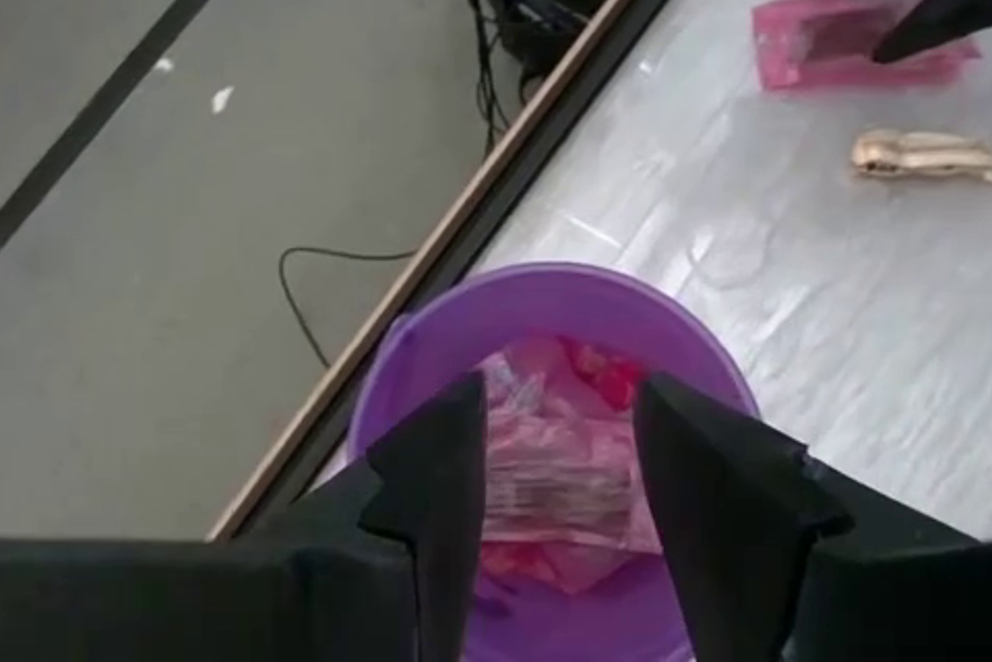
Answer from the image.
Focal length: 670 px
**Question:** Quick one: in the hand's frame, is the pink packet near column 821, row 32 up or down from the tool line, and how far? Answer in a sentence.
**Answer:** In the gripper's frame, the pink packet near column 821, row 32 sits relative to its pointing line, up or down, at 0.068 metres up.

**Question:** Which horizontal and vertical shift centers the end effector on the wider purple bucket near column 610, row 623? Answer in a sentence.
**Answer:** The lateral and vertical move bringing the gripper in line with the wider purple bucket near column 610, row 623 is 0.031 metres right and 0.153 metres down.

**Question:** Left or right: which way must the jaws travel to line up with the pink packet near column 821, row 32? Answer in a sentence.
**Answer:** To grasp the pink packet near column 821, row 32, the jaws have to slide right.

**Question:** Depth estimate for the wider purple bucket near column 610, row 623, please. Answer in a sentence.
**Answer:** The depth of the wider purple bucket near column 610, row 623 is 0.260 metres.

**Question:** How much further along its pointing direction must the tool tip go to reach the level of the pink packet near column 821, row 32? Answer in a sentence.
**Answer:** Measured along the approach axis, the fingertips are short of the pink packet near column 821, row 32 by 0.310 metres.

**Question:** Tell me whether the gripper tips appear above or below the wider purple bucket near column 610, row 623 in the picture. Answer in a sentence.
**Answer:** The gripper tips appear above the wider purple bucket near column 610, row 623 in the picture.

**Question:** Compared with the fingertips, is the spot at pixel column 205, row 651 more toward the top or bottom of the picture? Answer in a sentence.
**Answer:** The spot at pixel column 205, row 651 is nearer the bottom of the picture than the fingertips.

